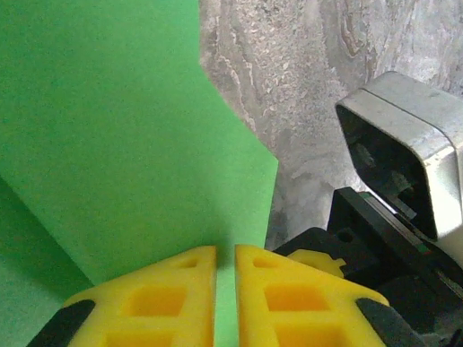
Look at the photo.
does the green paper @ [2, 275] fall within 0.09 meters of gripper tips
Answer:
yes
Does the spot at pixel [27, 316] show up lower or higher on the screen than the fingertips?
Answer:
In the 2D image, the spot at pixel [27, 316] appears lower than the fingertips.
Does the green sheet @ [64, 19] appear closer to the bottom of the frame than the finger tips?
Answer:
No.
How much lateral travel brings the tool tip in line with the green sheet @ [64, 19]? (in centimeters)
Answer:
2.7 centimeters left, more or less.
